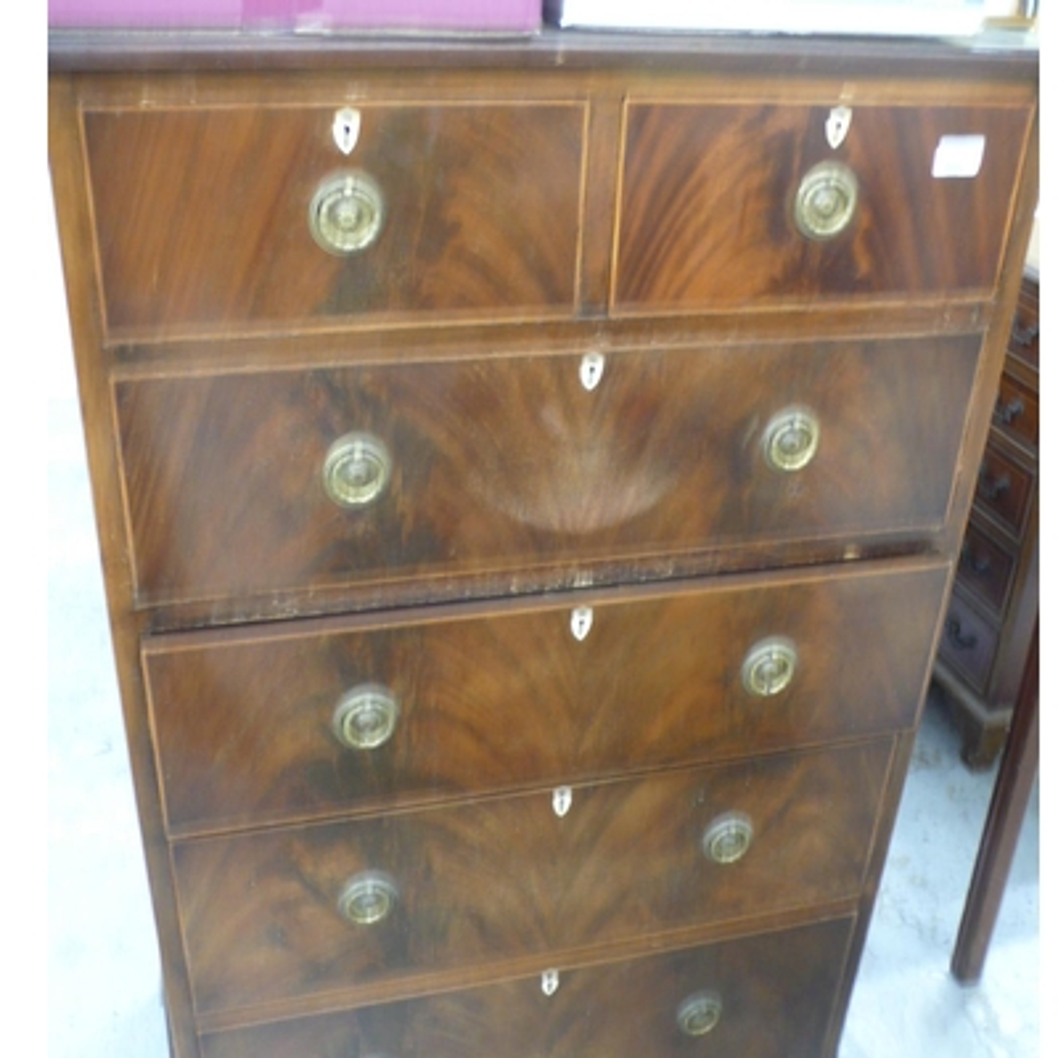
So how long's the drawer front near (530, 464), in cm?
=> 65.2
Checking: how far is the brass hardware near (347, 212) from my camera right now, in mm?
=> 1376
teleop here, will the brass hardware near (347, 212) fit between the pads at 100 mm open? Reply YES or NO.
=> YES
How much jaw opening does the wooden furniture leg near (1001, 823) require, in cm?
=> 3.8
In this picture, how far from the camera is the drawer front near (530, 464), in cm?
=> 151.8
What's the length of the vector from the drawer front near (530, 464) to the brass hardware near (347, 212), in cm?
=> 25.3
